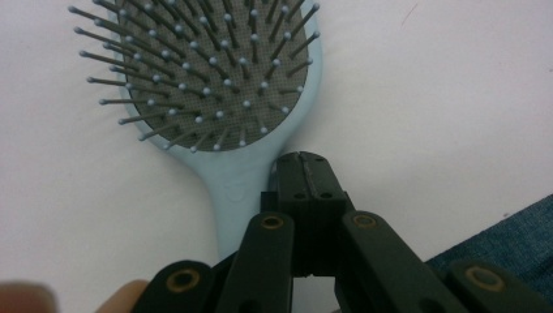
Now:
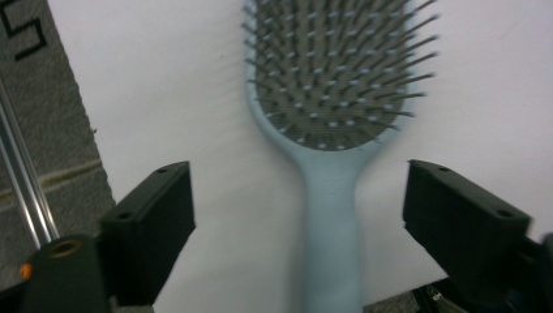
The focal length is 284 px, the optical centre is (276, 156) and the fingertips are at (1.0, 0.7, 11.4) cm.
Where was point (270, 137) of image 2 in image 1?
[163, 149]
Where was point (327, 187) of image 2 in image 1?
[230, 195]
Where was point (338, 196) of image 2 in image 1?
[245, 203]
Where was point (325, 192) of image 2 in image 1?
[229, 201]
